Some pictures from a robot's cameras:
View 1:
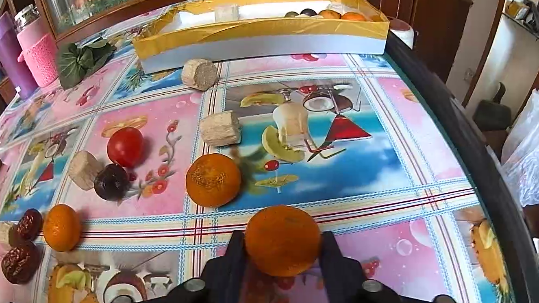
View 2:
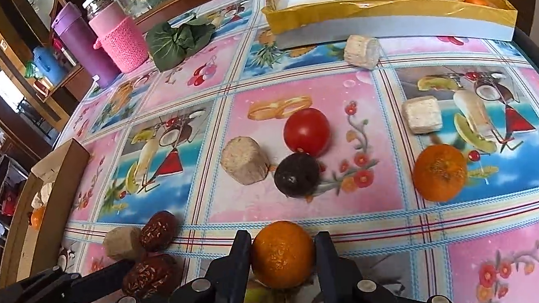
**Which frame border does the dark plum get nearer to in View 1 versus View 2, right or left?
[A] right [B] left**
[B]

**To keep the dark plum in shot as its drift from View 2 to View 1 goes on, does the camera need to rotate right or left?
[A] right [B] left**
[B]

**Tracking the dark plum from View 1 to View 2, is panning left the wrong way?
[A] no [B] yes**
[B]

